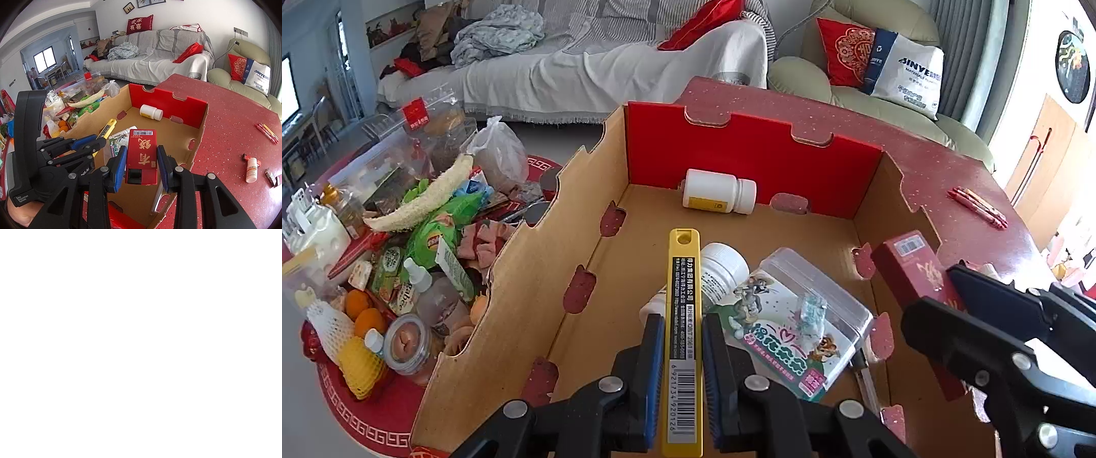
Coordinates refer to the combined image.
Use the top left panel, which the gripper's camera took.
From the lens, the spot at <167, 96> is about 0.275 m away.
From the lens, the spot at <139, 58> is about 1.512 m away.
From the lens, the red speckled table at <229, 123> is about 0.275 m away.
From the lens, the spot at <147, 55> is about 1.585 m away.
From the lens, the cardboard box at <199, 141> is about 0.161 m away.
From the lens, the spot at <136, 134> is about 0.130 m away.
